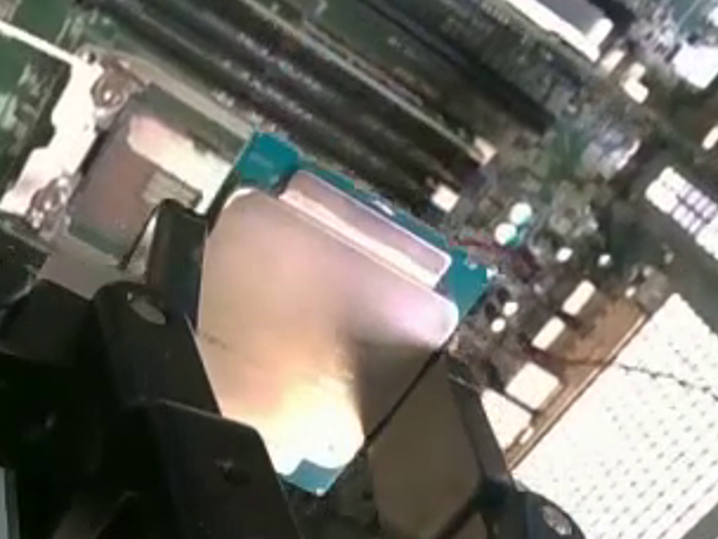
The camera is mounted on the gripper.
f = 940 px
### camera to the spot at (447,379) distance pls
14.4 centimeters

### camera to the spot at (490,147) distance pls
33.1 centimeters

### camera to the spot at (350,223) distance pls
13.8 centimeters

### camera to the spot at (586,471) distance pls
32.3 centimeters

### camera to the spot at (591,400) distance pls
34.4 centimeters

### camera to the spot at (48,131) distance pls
32.9 centimeters

